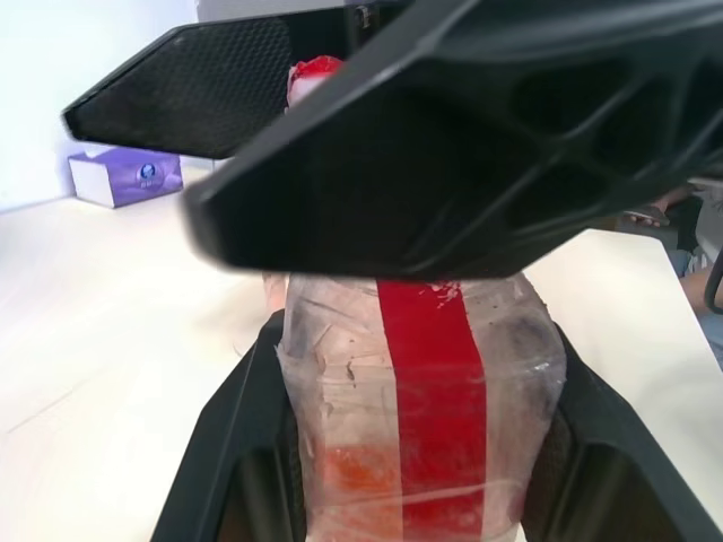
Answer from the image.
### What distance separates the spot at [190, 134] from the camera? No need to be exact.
That's 9 cm.

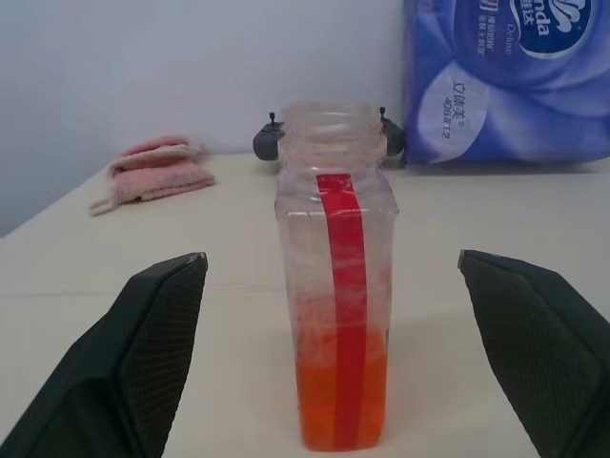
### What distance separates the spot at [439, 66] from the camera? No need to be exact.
That's 46 cm.

